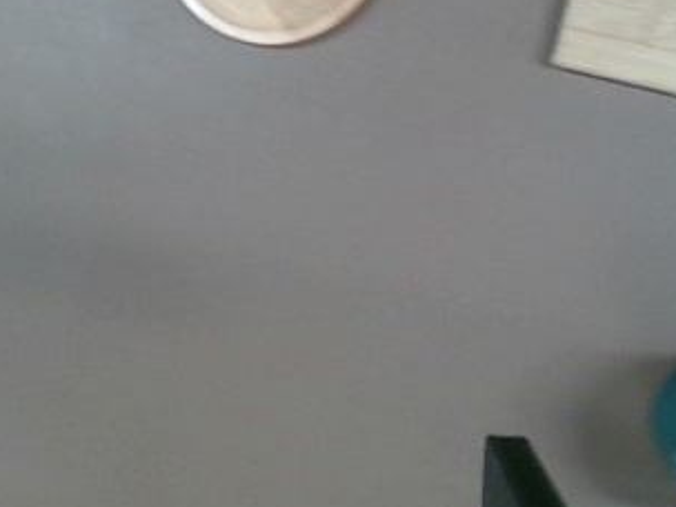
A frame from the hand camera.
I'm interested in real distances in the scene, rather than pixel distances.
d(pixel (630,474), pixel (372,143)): 9.4 inches.
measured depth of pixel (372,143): 20.1 inches.
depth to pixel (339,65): 20.0 inches.
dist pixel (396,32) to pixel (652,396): 10.0 inches.
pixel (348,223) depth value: 20.4 inches.
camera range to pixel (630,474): 20.2 inches.
